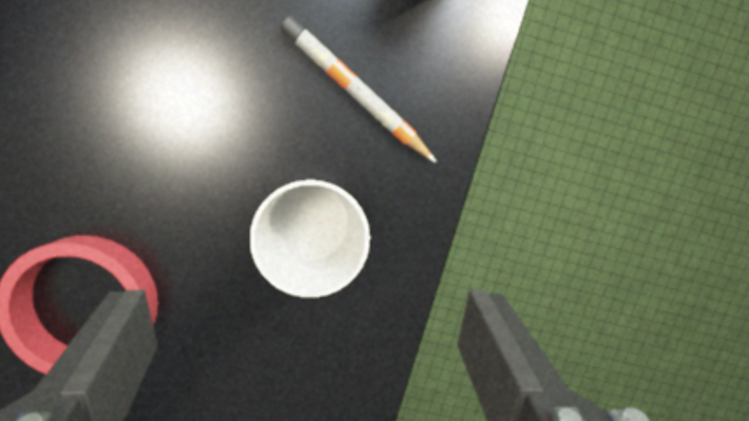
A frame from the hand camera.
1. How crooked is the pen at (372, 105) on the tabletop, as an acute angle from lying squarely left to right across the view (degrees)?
42 deg
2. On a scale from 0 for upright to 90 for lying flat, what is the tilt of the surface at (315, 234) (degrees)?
90 deg
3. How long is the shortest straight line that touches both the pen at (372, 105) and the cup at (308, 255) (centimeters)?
5 centimeters
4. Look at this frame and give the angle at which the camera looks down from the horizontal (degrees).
78 deg
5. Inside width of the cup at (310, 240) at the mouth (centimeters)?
6 centimeters
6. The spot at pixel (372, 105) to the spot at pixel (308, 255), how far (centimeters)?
11 centimeters
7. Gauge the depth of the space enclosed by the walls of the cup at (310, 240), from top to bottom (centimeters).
6 centimeters
